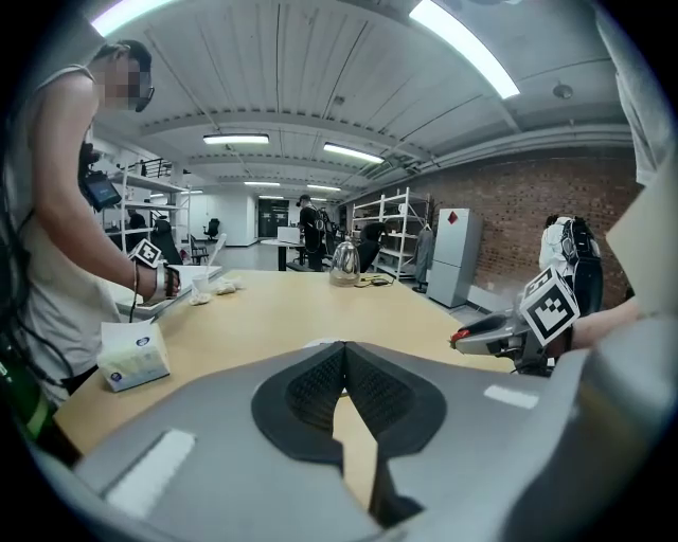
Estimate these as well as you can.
(1) depth of pixel (290, 151)
I need it in metres.
Solution: 3.21
(2) is pixel (403, 350) nearer to camera compared to pixel (483, 203)
True or false?
Solution: true
(3) What's the straight distance from pixel (389, 363) over to pixel (483, 203) in metres?
Solution: 3.20
(4) What's the depth of pixel (244, 152) in this frame in metres?
Solution: 3.03
(5) Please tell me the depth of pixel (388, 122) as seen from the camera. I need it in metres.
Solution: 1.98
